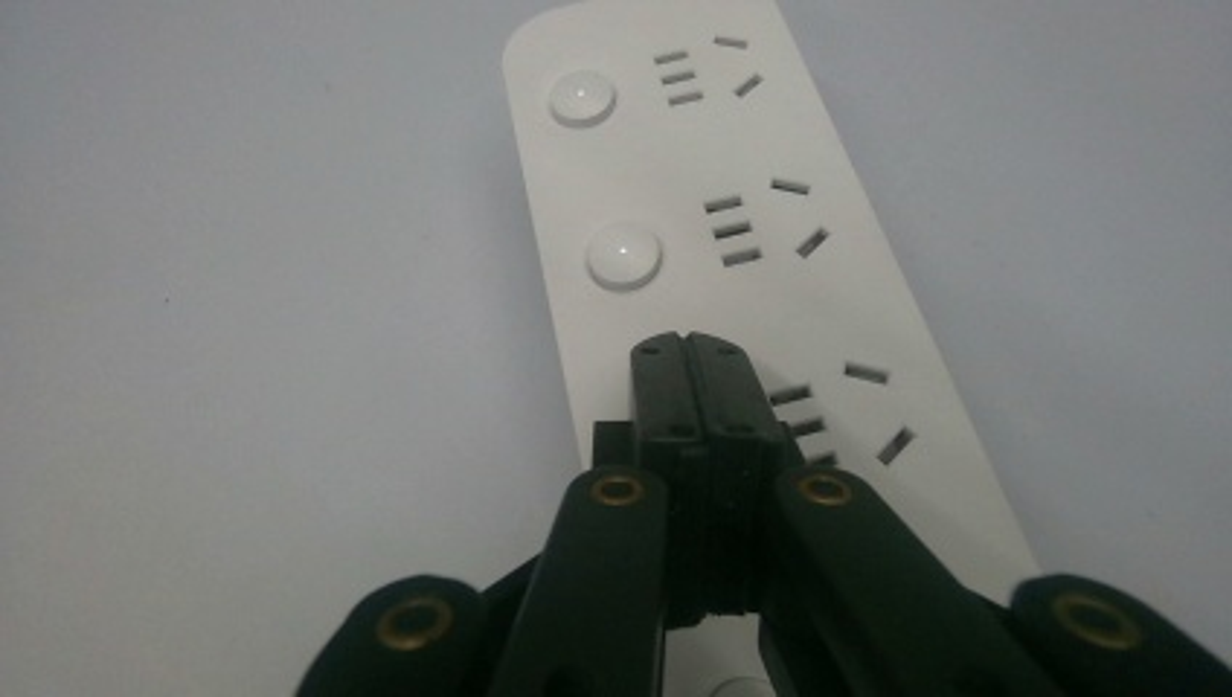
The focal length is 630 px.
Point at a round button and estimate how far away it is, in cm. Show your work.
Location: (582, 91)
Opposite edges: (550, 98), (614, 98)
Apparent span = 614 - 550 = 64 px
True span ~ 1.4 cm
Depth = focal length * true span / apparent span = 630 * 1.4 / 64 = 13.8 cm
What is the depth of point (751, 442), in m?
0.068
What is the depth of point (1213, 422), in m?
0.134
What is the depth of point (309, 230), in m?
0.173
